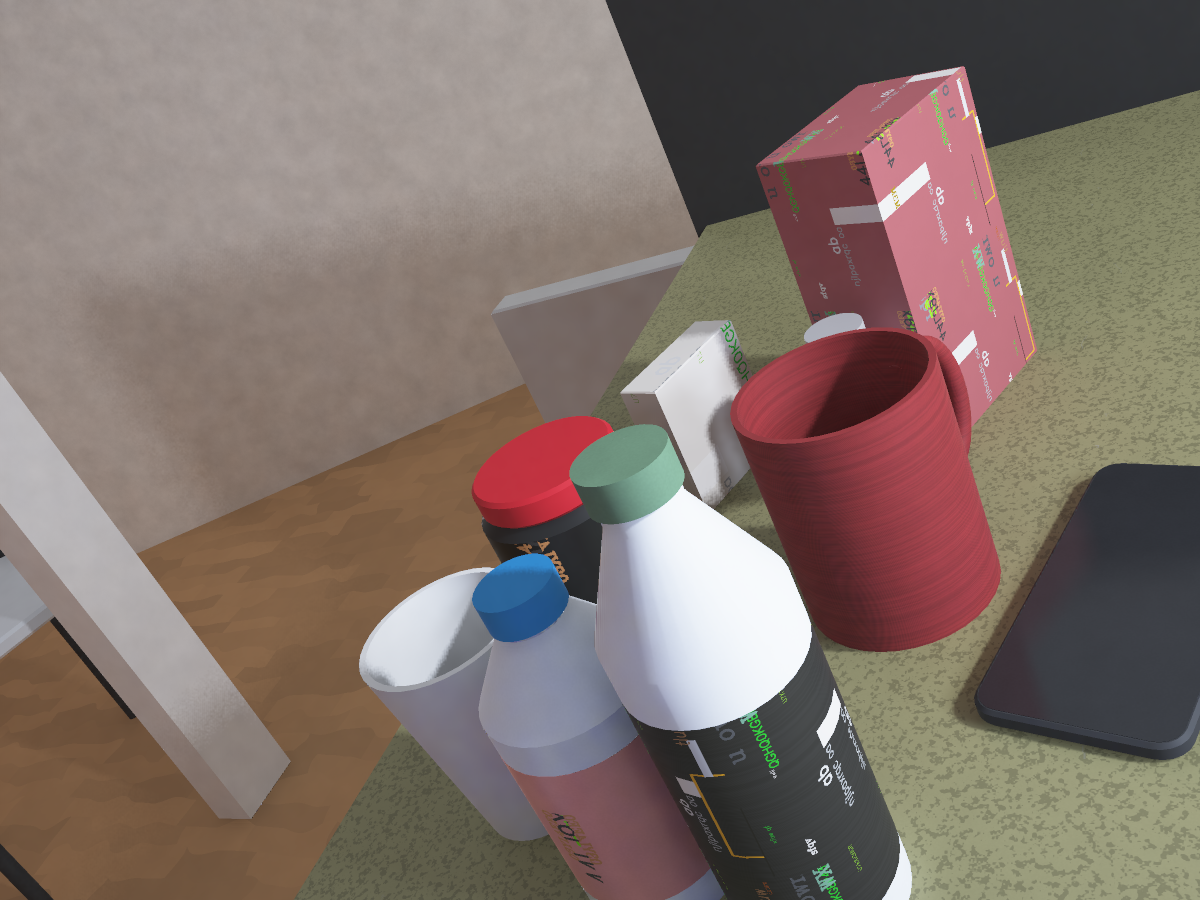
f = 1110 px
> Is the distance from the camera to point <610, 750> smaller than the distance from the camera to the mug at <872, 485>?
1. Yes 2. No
1. Yes
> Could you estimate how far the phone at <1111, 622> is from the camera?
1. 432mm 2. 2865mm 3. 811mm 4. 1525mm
1. 432mm
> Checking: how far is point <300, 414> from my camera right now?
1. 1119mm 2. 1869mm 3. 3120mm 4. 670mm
3. 3120mm
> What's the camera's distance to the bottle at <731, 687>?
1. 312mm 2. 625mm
1. 312mm
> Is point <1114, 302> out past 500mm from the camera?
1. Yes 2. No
1. Yes
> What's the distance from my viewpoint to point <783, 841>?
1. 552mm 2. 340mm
2. 340mm
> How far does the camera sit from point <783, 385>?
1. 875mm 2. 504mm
2. 504mm
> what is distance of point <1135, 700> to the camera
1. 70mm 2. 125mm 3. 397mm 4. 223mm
3. 397mm
